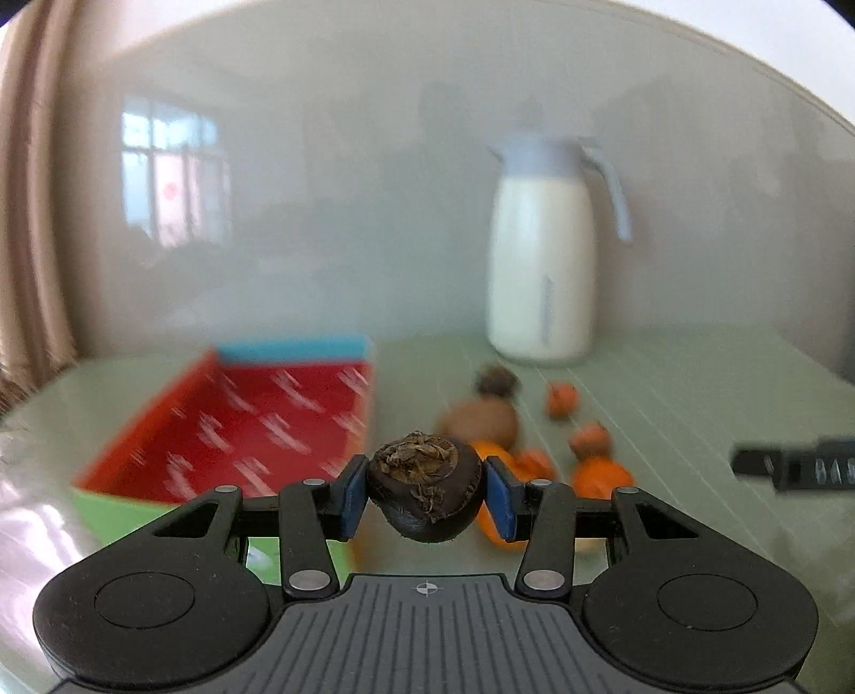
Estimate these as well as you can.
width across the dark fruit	4 centimetres
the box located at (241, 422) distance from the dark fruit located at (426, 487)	28 centimetres
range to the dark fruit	12 centimetres
